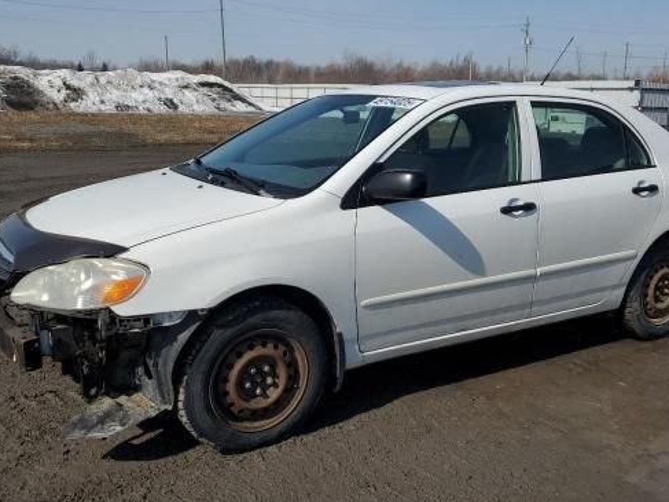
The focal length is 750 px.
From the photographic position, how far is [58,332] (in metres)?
3.28

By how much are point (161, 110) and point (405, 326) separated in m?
39.0

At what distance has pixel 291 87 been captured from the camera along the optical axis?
173 feet

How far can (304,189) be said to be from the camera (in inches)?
151

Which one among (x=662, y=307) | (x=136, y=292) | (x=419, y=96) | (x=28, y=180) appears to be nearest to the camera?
(x=136, y=292)

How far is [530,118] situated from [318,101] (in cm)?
140

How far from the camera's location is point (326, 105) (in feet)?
15.9

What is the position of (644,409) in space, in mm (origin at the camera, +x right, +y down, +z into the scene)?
(1774, 902, 4252)

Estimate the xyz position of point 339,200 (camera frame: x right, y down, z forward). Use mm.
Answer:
(28, -254, 3786)

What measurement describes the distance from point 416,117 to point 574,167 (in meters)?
1.21

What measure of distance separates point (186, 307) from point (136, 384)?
18.1 inches

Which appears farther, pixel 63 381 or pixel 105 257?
pixel 63 381

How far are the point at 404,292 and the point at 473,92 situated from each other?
1322 mm

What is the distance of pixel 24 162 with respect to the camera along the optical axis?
1519 centimetres

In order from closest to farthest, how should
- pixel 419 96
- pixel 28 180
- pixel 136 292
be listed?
pixel 136 292, pixel 419 96, pixel 28 180

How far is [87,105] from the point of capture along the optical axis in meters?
39.3

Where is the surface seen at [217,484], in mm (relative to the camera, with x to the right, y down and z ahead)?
(-526, 1052, 3376)

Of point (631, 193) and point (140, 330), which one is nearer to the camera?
point (140, 330)

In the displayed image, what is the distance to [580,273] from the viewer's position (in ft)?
15.5

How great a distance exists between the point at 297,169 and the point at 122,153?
48.4 ft

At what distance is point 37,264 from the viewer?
3.45 m

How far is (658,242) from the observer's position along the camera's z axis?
5.15 m

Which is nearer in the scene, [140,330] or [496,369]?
[140,330]
